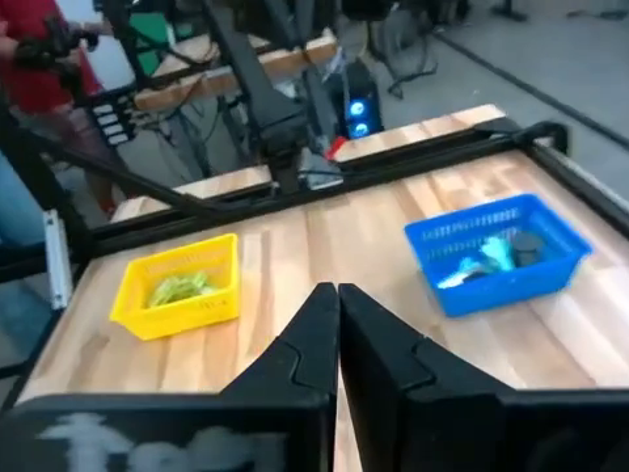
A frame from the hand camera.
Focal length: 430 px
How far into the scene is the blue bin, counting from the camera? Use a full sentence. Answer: Looking through the camera, the blue bin is about 50.5 cm away.
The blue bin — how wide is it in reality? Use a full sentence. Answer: The blue bin is roughly 15.4 cm across.
